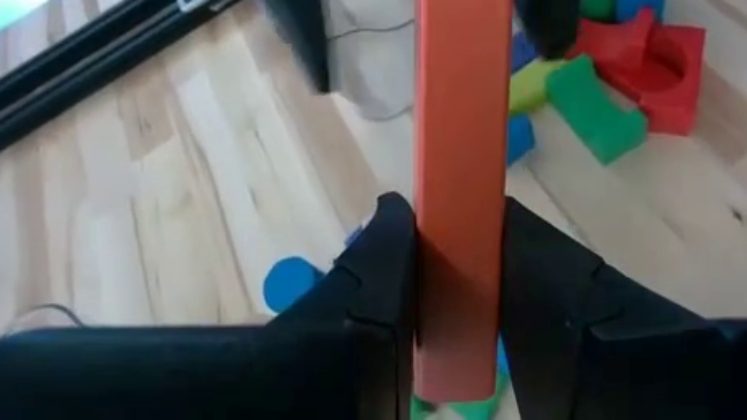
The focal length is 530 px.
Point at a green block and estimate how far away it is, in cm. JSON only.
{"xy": [610, 127], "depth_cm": 31.0}
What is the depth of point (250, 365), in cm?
3.5
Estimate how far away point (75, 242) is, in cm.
42.1
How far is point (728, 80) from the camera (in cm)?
32.7
